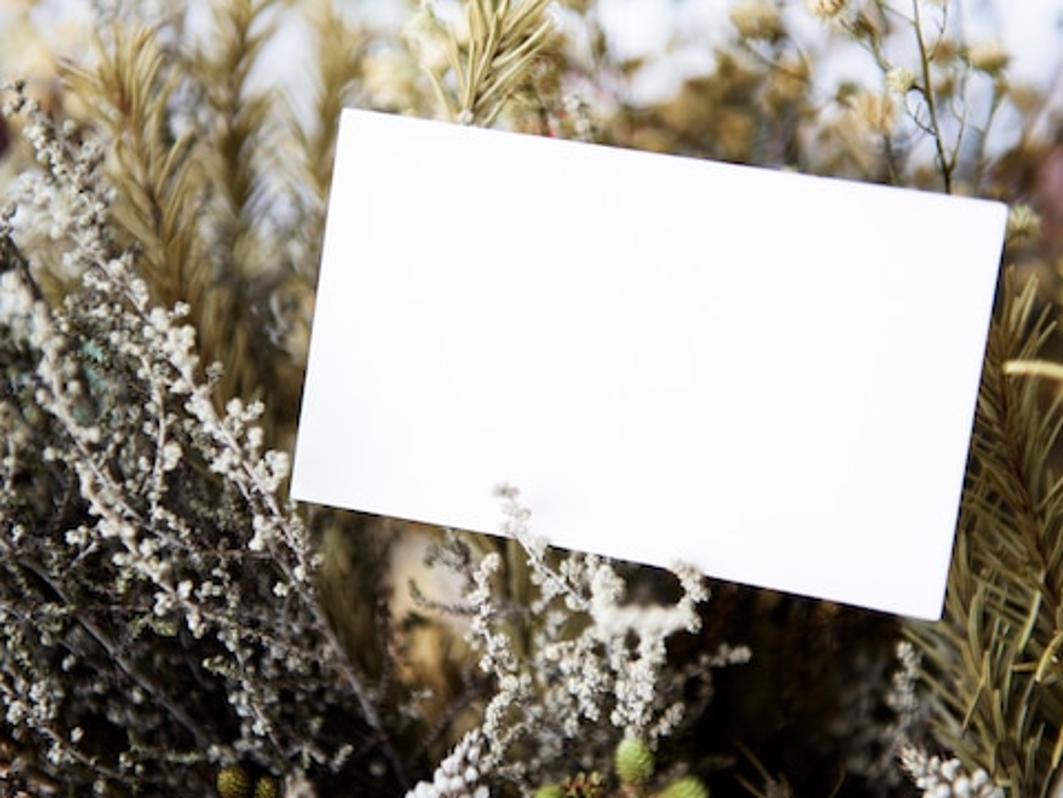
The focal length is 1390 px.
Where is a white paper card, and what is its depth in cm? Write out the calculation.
Pixel: (649, 357)
Endpoints: (317, 298), (968, 417)
Apparent size = sqrt((968 - 317)**2 + (417 - 298)**2) = 662 px
True size ~ 8.9 cm
Distance = focal length * true size / apparent size = 1390 * 8.9 / 662 = 18.7 cm
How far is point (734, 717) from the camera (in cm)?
22.4
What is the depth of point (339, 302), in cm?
19.2
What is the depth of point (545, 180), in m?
0.188
